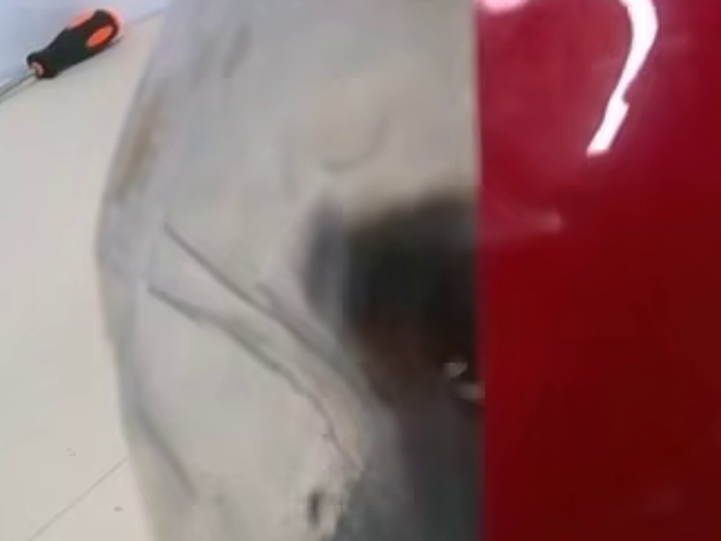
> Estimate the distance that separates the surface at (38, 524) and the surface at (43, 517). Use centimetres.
0.3 centimetres
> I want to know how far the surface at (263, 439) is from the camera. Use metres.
0.194 metres
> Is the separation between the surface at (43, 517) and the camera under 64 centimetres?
Yes
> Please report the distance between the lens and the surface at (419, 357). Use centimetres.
17.9 centimetres
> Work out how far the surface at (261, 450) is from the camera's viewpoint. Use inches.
7.6 inches
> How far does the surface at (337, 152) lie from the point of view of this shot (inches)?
8.6 inches
